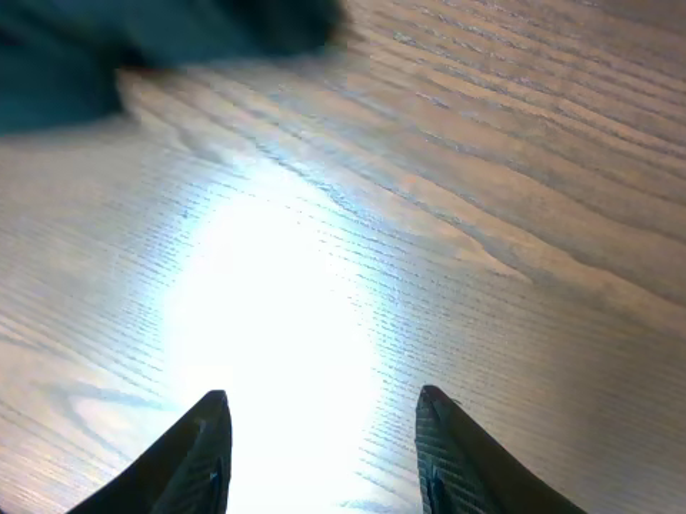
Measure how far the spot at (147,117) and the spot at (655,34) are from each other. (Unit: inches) 9.9 inches
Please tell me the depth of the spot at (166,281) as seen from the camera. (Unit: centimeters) 29.1 centimeters
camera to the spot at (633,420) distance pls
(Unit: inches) 10.8 inches
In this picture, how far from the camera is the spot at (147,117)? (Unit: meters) 0.256 meters
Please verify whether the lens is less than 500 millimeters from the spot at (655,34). yep
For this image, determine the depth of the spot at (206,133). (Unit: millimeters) 254 millimeters
